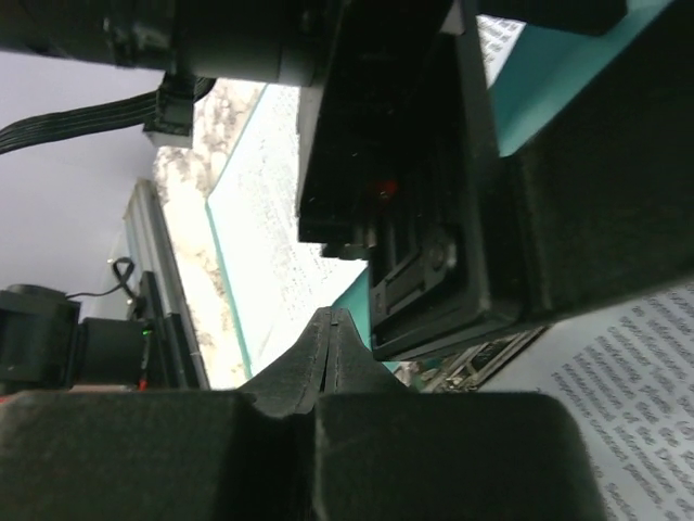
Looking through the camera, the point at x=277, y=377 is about 3.4 inches away.
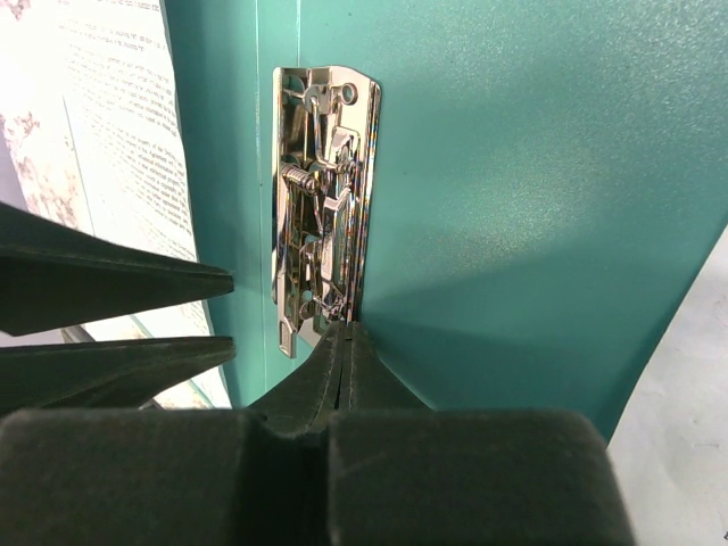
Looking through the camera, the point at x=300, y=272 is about 6.0 inches away.
